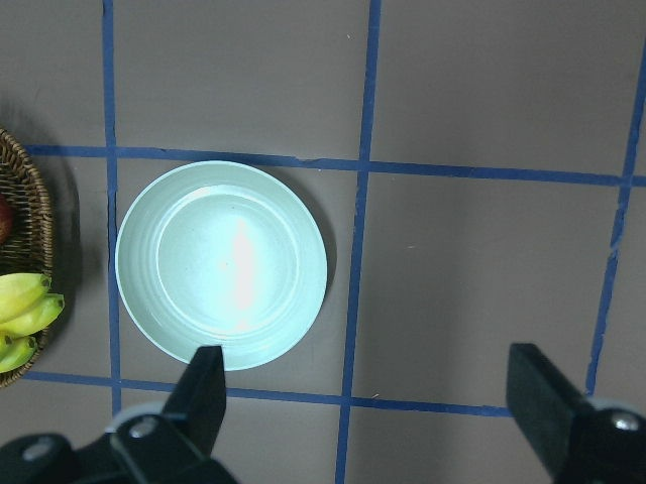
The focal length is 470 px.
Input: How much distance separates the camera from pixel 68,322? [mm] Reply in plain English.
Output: The estimated depth of pixel 68,322 from the camera is 477 mm.
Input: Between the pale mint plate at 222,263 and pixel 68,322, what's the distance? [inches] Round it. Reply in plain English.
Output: Measured in 3D, the distance from the pale mint plate at 222,263 to pixel 68,322 is 7 in.
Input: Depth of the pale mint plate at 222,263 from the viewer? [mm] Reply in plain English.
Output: The camera sees the pale mint plate at 222,263 at a depth of 451 mm.
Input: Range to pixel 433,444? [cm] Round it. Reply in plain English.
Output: Measured from the camera, pixel 433,444 is 48 cm away.
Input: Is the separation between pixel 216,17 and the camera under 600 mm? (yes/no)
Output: yes
